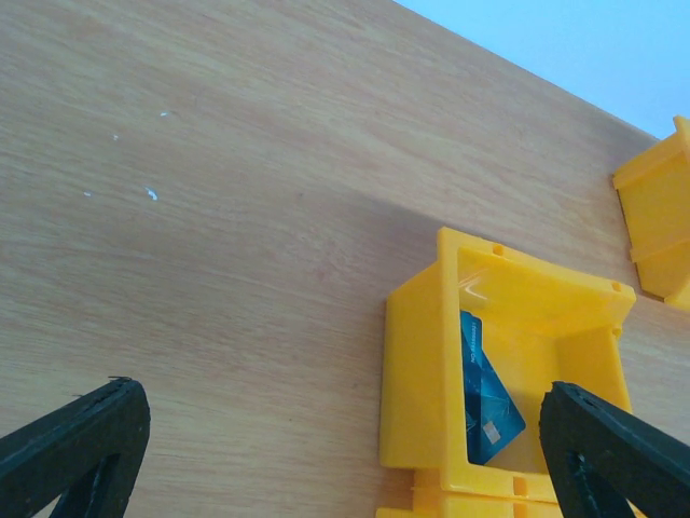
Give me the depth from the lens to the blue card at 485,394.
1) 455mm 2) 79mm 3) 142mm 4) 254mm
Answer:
4)
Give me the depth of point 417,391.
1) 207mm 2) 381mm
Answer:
1)
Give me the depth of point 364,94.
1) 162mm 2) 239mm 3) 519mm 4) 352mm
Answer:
4)
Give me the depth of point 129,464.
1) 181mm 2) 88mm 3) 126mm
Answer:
2)
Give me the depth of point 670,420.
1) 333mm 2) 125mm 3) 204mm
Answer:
1)
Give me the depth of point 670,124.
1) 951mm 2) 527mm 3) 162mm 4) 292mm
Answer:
2)
